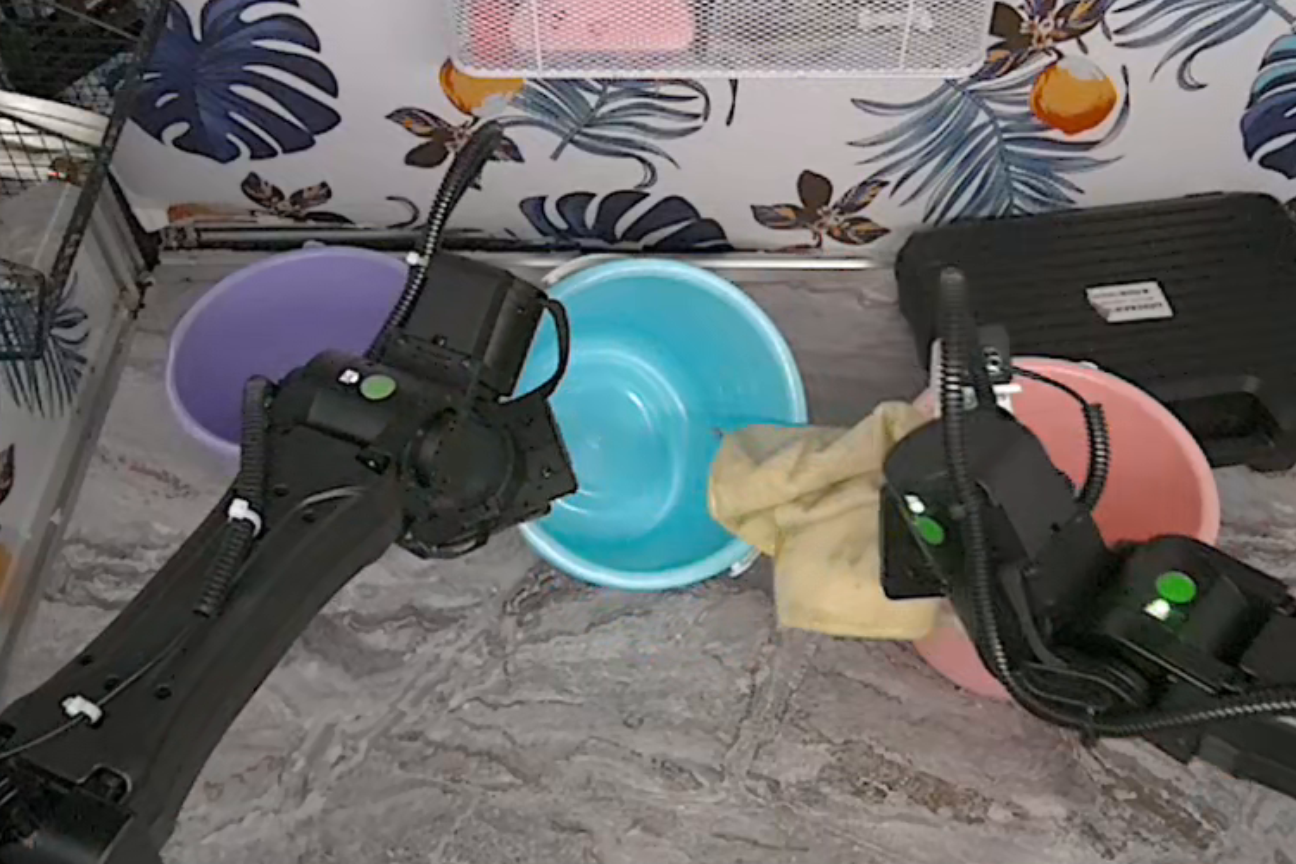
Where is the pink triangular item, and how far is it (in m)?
(618, 0), 0.890 m
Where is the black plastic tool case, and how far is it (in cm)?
(1229, 297), 111.9 cm
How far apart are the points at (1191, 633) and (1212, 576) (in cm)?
2.8
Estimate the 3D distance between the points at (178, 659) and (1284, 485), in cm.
92.4
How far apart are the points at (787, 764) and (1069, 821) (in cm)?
19.9
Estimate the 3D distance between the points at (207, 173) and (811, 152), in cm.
57.7
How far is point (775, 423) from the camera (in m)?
0.869
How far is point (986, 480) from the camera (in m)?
0.540
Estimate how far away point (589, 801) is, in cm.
91.2
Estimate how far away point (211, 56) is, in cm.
109.9
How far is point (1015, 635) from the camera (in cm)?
54.6
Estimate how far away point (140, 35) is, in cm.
89.0
